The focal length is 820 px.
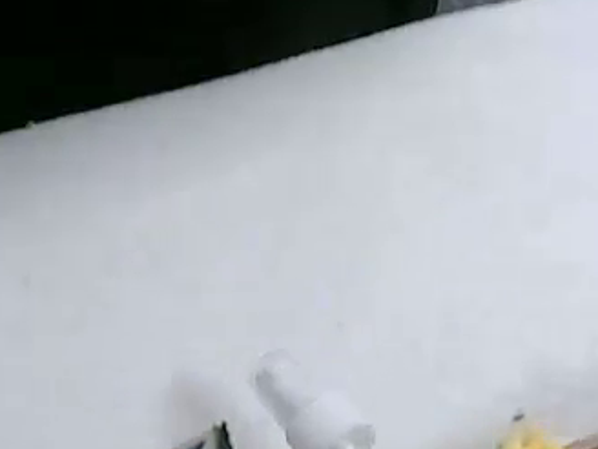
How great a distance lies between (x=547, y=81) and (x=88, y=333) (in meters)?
0.245

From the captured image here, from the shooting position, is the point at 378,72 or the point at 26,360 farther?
the point at 378,72

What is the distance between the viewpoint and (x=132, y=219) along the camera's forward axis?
354mm

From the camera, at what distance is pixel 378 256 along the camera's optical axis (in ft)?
1.128

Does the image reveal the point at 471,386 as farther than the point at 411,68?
No

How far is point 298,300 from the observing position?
331 millimetres

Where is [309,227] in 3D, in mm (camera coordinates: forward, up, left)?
(352, -1, -4)

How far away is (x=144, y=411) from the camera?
11.92 inches

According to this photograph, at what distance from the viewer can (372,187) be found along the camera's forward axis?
365 millimetres

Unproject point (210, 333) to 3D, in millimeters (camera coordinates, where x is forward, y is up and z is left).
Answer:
(322, -43, 35)

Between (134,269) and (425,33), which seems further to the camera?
(425,33)

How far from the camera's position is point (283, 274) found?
338 millimetres

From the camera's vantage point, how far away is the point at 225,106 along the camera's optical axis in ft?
1.284

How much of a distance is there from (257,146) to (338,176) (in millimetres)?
40

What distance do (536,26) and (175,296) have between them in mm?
231

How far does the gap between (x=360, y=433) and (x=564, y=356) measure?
0.087 metres

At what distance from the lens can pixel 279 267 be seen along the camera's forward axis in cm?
34.0

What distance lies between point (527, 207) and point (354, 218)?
7.5 cm

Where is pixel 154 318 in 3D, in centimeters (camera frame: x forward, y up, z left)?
(32.6, -3.8, 5.8)

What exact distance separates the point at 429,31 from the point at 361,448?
0.222 m

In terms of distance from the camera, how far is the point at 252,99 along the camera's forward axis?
1.294 ft
